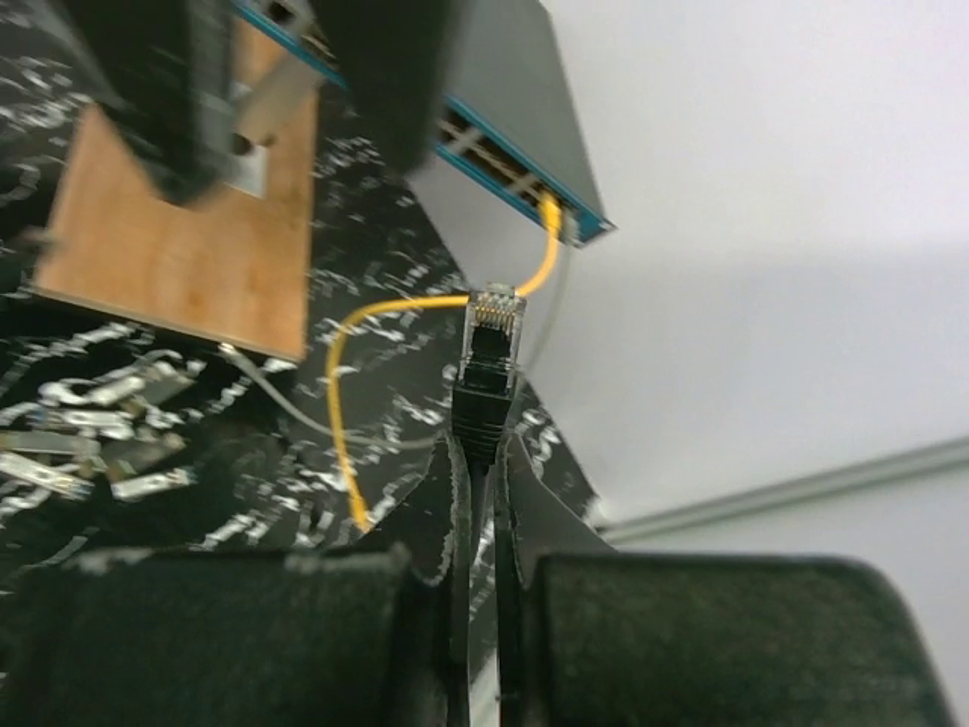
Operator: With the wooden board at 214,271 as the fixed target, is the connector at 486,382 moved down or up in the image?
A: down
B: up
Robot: B: up
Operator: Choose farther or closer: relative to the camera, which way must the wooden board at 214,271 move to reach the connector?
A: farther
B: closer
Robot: B: closer
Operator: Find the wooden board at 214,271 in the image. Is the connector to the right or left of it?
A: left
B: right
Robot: B: right
